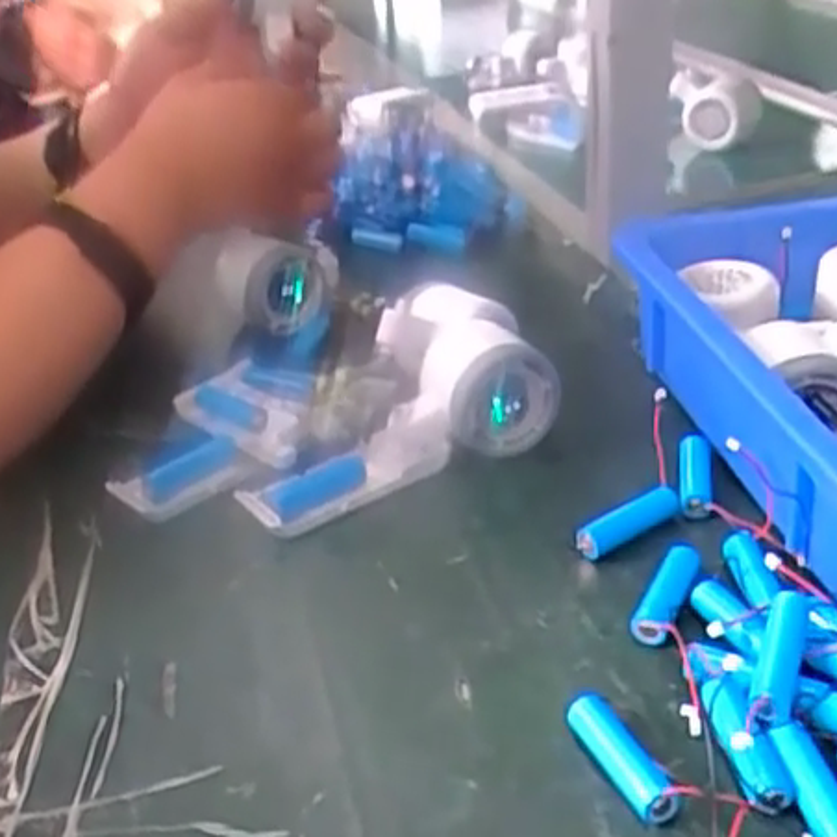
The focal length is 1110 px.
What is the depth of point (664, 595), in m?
0.444
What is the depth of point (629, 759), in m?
0.368
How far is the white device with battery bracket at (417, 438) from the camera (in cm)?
57.2
